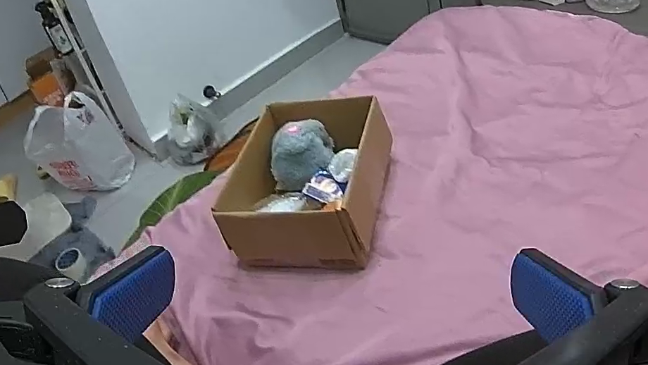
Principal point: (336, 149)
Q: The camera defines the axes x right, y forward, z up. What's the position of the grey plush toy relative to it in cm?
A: [-4.8, 61.3, -2.7]
